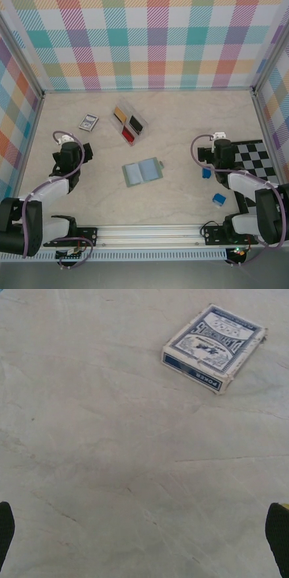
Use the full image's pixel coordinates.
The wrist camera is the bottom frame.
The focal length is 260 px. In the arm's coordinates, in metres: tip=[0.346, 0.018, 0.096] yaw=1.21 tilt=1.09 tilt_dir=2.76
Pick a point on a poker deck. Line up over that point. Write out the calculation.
Poker deck: at (213, 345)
Spot straight below the gripper: (134, 555)
Gap right in the picture ≈ 0.071 m
Gap up in the picture ≈ 0.168 m
Picture right, in the arm's axes = (cos(yaw), sin(yaw)) = (cos(1.21), sin(1.21)) = (0.353, 0.936)
Picture up, in the arm's axes = (-sin(yaw), cos(yaw)) = (-0.936, 0.353)
Move = gap right × picture right + gap up × picture up = 0.071 × (0.353, 0.936) + 0.168 × (-0.936, 0.353) = (-0.132, 0.126) m
Target = tip + move = (0.346, 0.018) + (-0.132, 0.126) = (0.214, 0.144) m
Distance to move = √((-0.132)² + 0.126²) = 0.182 m
Lined up already (within 0.02 m)? 0.182 ≥ 0.02, so no
